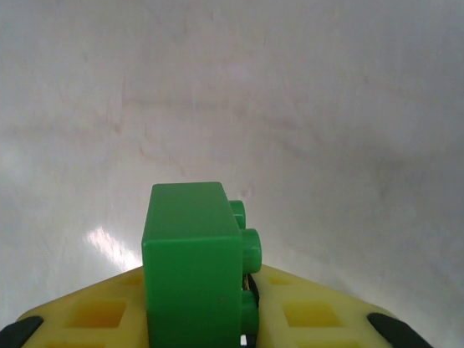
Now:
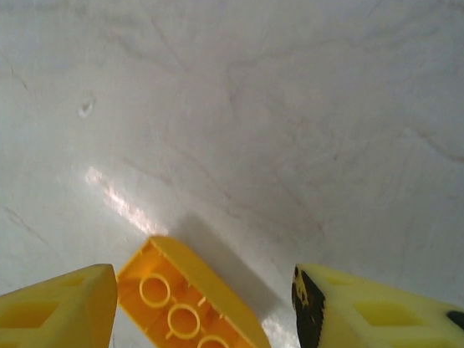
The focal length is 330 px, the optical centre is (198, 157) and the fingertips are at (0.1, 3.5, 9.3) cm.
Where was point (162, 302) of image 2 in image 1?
out of view
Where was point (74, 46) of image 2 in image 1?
[234, 141]
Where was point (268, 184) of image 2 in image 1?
[417, 266]
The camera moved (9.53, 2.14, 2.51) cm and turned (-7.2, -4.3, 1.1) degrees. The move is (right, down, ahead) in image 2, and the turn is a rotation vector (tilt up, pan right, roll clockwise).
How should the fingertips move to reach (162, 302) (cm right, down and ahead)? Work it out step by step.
Same point in image 1: out of view, so can't triangulate
Depth: about 12.8 cm
Right of the camera = (x - centre x) * depth / focal length = (162 - 198) * 12.8 / 330 = -1.4 cm
Down from the camera = (y - centre y) * depth / focal length = (302 - 157) * 12.8 / 330 = 5.6 cm
From the fingertips = (right, down, depth) - fingertips = (-1.4, 5.6, 12.8) - (0.1, 3.5, 9.3) = (-1.5, 2.1, 3.5) cm
If I closed now, would that point be between the fingertips? no
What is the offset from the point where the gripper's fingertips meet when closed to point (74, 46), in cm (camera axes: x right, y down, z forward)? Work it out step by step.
Same point in image 1: (234, 141)
Lens distortion: small
Without the rotation = (234, 141) rotated by (7.2, 4.3, -1.1) degrees = (259, 98)
Shift in x = 259 - 74 = 185 px
Pixels from centre = 259 - 198 = 61 px
Depth = (focal length * move right - pixels from centre * move ahead) / shift = (330 * 9.53 - 61 * 2.51) / 185 = (3144.9 - 153.11) / 185 = 2991.79 / 185 = 16.2 cm
Right of the camera = (x - centre x) * depth / focal length = (74 - 198) * 16.2 / 330 = -6.1 cm
Down from the camera = (y - centre y) * depth / focal length = (46 - 157) * 16.2 / 330 = -5.4 cm
From the fingertips = (right, down, depth) - fingertips = (-6.1, -5.4, 16.2) - (0.1, 3.5, 9.3) = (-6.2, -8.9, 6.9) cm
If I closed now, would that point be between the fingertips? no
